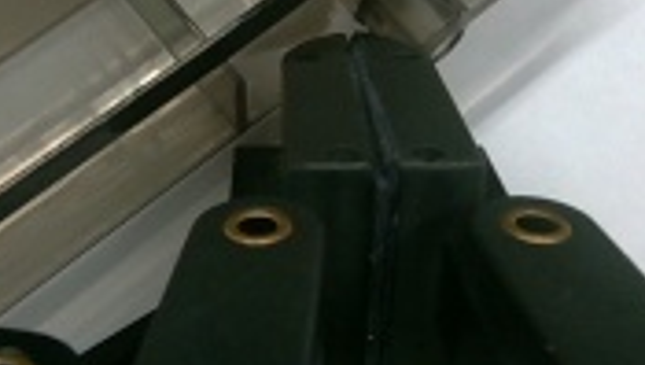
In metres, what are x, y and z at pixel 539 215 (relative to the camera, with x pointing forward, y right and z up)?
(0.073, 0.020, -0.003)

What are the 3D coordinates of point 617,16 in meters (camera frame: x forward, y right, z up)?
(0.125, 0.046, 0.026)

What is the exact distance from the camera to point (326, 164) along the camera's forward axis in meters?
0.075

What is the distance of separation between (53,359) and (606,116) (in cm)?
8.9

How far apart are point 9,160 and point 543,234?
0.248ft

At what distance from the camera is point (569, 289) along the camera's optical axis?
0.209 ft

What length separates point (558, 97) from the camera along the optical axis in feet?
0.394

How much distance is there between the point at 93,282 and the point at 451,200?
0.049m

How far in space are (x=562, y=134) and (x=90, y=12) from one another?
0.238 ft

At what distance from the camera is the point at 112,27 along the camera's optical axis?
4.67 inches

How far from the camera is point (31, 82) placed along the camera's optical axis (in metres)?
0.115

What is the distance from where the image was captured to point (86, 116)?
0.374 ft

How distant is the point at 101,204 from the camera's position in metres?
0.099

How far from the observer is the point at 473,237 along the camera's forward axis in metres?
0.071

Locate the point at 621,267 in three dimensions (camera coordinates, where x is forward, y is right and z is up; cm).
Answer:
(6.7, 2.4, -0.7)

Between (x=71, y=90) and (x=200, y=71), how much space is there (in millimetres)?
28

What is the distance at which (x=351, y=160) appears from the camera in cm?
7.6
